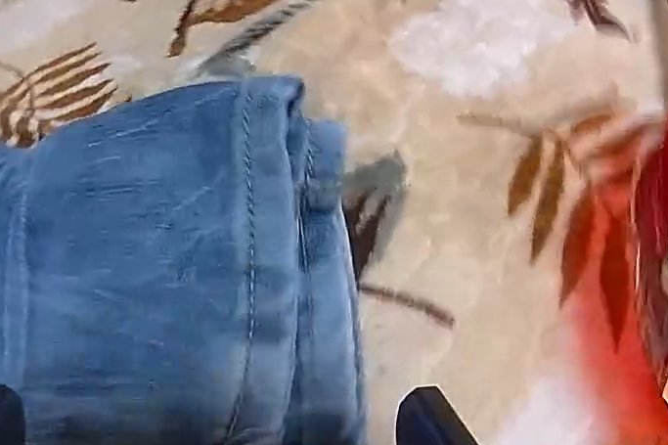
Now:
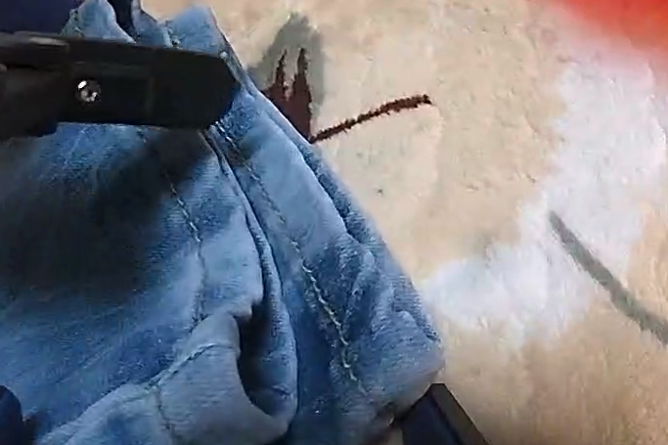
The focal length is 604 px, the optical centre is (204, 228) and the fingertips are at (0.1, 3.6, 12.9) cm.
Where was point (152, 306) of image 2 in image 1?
[195, 377]
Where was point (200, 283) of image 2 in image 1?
[241, 380]
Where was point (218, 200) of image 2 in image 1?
[279, 322]
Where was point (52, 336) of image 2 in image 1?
[95, 331]
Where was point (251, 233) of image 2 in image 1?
[290, 365]
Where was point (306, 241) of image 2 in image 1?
[323, 395]
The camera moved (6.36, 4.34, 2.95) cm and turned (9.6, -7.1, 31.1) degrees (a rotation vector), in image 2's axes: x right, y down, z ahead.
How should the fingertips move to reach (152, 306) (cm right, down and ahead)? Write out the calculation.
Same point in image 1: (195, 377)
Lens distortion: small
Without the rotation = (195, 377) rotated by (-9.6, 7.1, -31.1) degrees = (380, 449)
Parallax in x = 380 - 152 = 228 px
Pixels from centre = 380 - 204 = 176 px
Depth = (focal length × move right - pixels from centre × move ahead) / parallax = (604 × 6.36 - 176 × 2.95) / 228 = (3841.44 - 519.2) / 228 = 3322.24 / 228 = 14.6 cm
Right of the camera = (x - centre x) × depth / focal length = (152 - 204) × 14.6 / 604 = -1.3 cm
Down from the camera = (y - centre y) × depth / focal length = (306 - 228) × 14.6 / 604 = 1.9 cm
From the fingertips = (right, down, depth) - fingertips = (-1.3, 1.9, 14.6) - (0.1, 3.6, 12.9) = (-1.4, -1.7, 1.7) cm
Is that point where the fingertips would close? no
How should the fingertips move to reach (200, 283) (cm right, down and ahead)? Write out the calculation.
Same point in image 1: (241, 380)
Lens distortion: small
Without the rotation = (241, 380) rotated by (-9.6, 7.1, -31.1) degrees = (426, 427)
Parallax in x = 426 - 200 = 226 px
Pixels from centre = 426 - 204 = 222 px
Depth = (focal length × move right - pixels from centre × move ahead) / parallax = (604 × 6.36 - 222 × 2.95) / 226 = (3841.44 - 654.9) / 226 = 3186.54 / 226 = 14.1 cm
Right of the camera = (x - centre x) × depth / focal length = (200 - 204) × 14.1 / 604 = -0.1 cm
Down from the camera = (y - centre y) × depth / focal length = (283 - 228) × 14.1 / 604 = 1.3 cm
From the fingertips = (right, down, depth) - fingertips = (-0.1, 1.3, 14.1) - (0.1, 3.6, 12.9) = (-0.2, -2.3, 1.2) cm
Is that point where the fingertips would close? no
